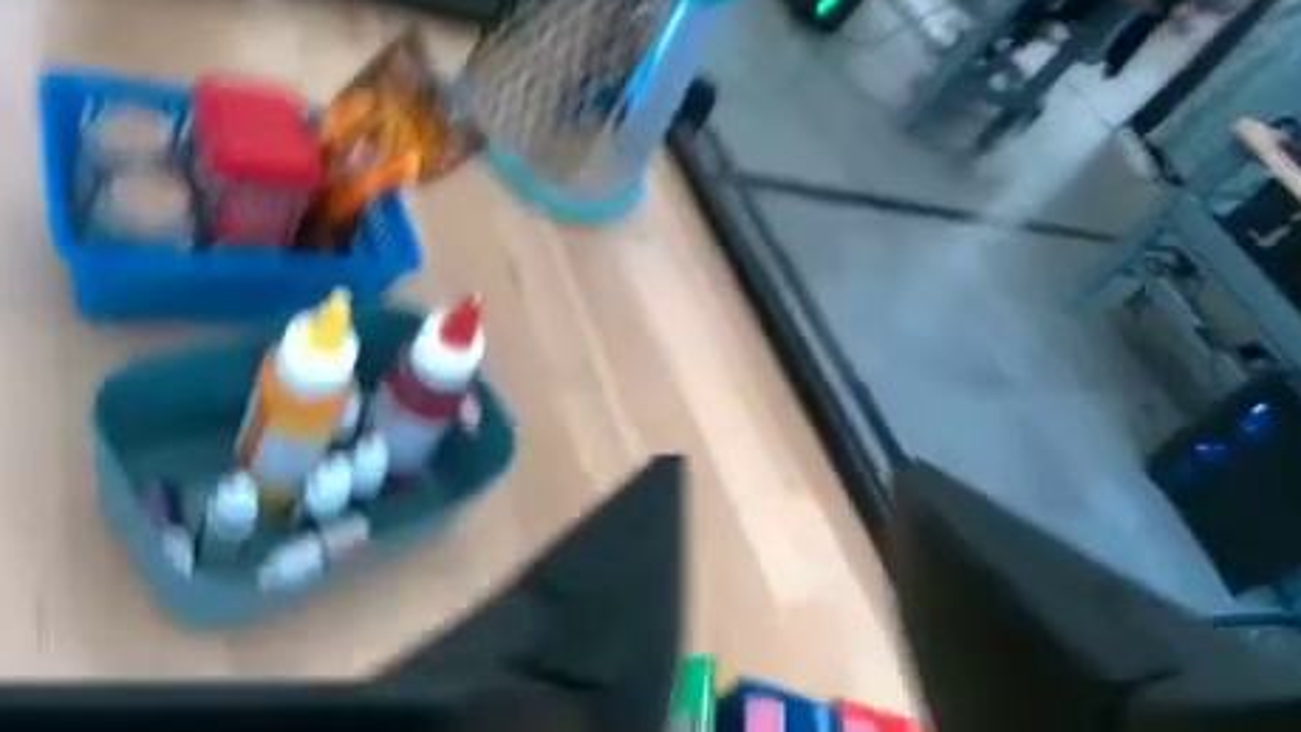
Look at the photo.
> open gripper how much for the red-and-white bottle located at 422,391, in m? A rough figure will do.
roughly 0.03 m
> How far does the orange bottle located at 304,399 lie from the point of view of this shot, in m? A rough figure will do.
roughly 0.35 m
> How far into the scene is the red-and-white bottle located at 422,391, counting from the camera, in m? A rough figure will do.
roughly 0.39 m
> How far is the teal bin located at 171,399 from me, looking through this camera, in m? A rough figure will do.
roughly 0.37 m
